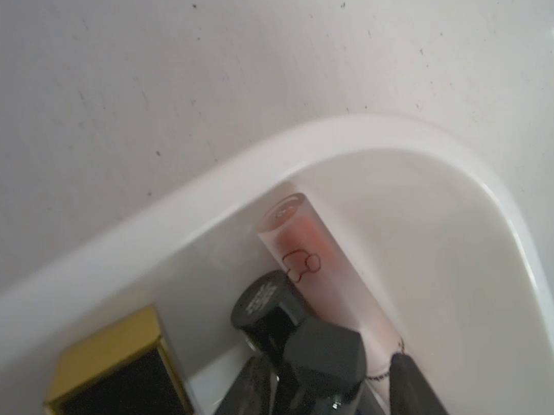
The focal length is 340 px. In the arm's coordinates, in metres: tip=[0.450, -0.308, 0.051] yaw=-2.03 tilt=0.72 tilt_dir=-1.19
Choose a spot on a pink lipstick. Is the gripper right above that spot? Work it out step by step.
Pink lipstick: at (302, 260)
Going straight down, the gripper lands at: (314, 364)
Error right in the image: about 0.000 m
Error up in the image: about 0.025 m
Image right, in the arm's axes = (cos(yaw), sin(yaw)) = (cos(-2.03), sin(-2.03)) = (-0.443, -0.896)
Image up, in the arm's axes = (-sin(yaw), cos(yaw)) = (0.896, -0.443)
Move = error right * image right + error up * image up = 0.000 * (-0.443, -0.896) + 0.025 * (0.896, -0.443) = (0.022, -0.011) m
Target = tip + move = (0.450, -0.308) + (0.022, -0.011) = (0.472, -0.319) m
Distance to move = sqrt(0.022^2 + (-0.011)^2) = 0.025 m
Lined up (within 0.02 m)? 0.025 >= 0.02, so no
